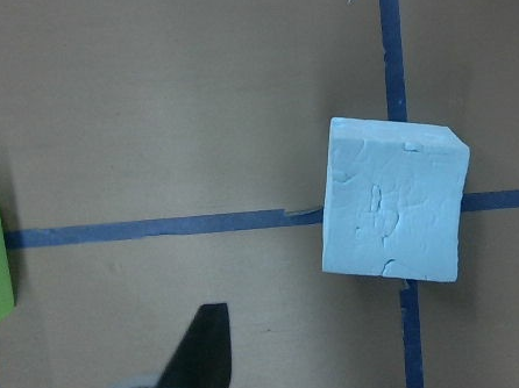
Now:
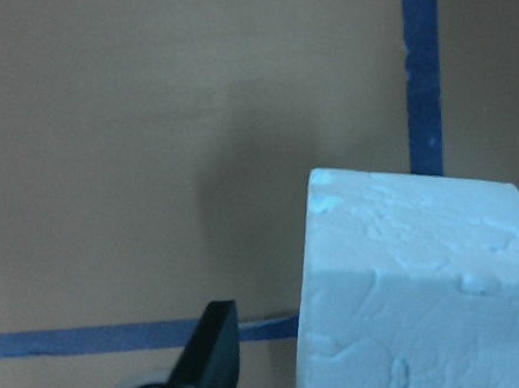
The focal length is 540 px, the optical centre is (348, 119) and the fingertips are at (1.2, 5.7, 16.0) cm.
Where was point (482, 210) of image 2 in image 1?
[423, 131]
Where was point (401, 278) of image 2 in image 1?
[376, 142]
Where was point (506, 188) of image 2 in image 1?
[442, 127]
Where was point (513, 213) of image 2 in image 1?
[440, 132]
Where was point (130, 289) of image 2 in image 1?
[230, 191]
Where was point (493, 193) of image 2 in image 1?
[433, 127]
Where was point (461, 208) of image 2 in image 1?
[412, 130]
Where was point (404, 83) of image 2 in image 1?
[383, 68]
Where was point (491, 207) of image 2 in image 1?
[429, 130]
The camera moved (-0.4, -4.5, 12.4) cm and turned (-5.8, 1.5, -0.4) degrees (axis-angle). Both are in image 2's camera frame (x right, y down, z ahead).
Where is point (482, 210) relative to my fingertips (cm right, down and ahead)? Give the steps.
In image 1: (423, 131)
Lens distortion: small
Without the rotation = (423, 131) rotated by (5.8, -1.5, 0.4) degrees = (409, 77)
Parallax in y = 77 - 210 = -133 px
Pixels from centre = 77 - 119 = -42 px
Depth = (focal length * move down - pixels from centre * move ahead) / parallax = (540 * (-4.5) - (-42) * 12.4) / (-133) = (-2430 - (-520.8)) / (-133) = -1909.2 / (-133) = 14.4 cm
Right of the camera = (x - centre x) * depth / focal length = (482 - 348) * 14.4 / 540 = 3.6 cm
Down from the camera = (y - centre y) * depth / focal length = (210 - 119) * 14.4 / 540 = 2.4 cm
From the fingertips = (right, down, depth) - fingertips = (3.6, 2.4, 14.4) - (1.2, 5.7, 16.0) = (2.4, -3.3, -1.6) cm
Would closing now pinch that exact spot? no
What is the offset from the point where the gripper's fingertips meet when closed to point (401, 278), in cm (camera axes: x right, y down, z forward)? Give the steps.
In image 1: (376, 142)
Lens distortion: small
Without the rotation = (376, 142) rotated by (5.8, -1.5, 0.4) degrees = (362, 87)
Parallax in y = 87 - 278 = -191 px
Pixels from centre = 87 - 119 = -32 px
Depth = (focal length * move down - pixels from centre * move ahead) / parallax = (540 * (-4.5) - (-32) * 12.4) / (-191) = (-2430 - (-396.8)) / (-191) = -2033.2 / (-191) = 10.6 cm
Right of the camera = (x - centre x) * depth / focal length = (401 - 348) * 10.6 / 540 = 1.0 cm
Down from the camera = (y - centre y) * depth / focal length = (278 - 119) * 10.6 / 540 = 3.1 cm
From the fingertips = (right, down, depth) - fingertips = (1.0, 3.1, 10.6) - (1.2, 5.7, 16.0) = (-0.2, -2.6, -5.4) cm
Would closing now pinch that exact spot? no
